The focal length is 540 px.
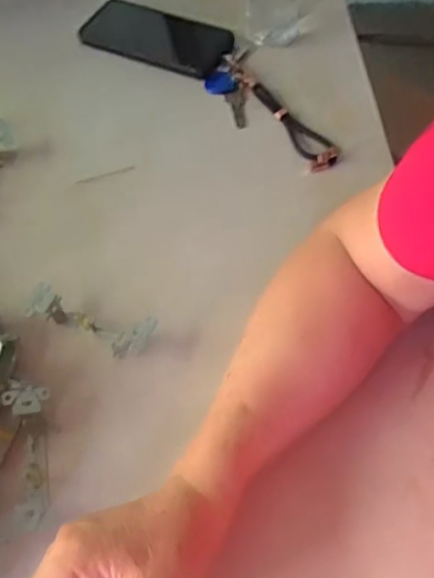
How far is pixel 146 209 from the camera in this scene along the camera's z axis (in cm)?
51.8

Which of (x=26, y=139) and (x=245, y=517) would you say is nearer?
(x=245, y=517)

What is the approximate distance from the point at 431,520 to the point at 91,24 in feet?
2.128

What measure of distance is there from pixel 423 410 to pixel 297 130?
325mm

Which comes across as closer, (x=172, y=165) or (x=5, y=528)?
(x=5, y=528)

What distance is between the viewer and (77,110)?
0.784 m

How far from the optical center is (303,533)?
0.336 m

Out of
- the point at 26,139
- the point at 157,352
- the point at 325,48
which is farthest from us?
the point at 325,48

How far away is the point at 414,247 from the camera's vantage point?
1.097 ft

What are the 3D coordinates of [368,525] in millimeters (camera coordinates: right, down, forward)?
(105, 164, 344)

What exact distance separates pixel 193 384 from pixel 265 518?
4.78 inches

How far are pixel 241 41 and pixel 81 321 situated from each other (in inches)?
15.29

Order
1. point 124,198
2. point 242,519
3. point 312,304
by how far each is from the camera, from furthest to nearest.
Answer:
point 124,198 > point 312,304 > point 242,519

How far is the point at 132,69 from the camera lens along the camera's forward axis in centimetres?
70.3

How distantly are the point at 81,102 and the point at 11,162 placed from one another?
210 mm

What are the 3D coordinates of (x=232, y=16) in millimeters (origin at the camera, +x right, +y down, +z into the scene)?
(32, -403, 927)

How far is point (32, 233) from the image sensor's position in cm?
52.7

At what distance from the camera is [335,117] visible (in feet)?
1.961

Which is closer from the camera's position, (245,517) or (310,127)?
(245,517)

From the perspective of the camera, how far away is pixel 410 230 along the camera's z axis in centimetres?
33.4

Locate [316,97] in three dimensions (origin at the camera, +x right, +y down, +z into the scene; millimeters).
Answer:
(110, -198, 621)

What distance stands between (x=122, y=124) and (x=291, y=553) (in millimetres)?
626

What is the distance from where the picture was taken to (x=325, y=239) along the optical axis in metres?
0.400
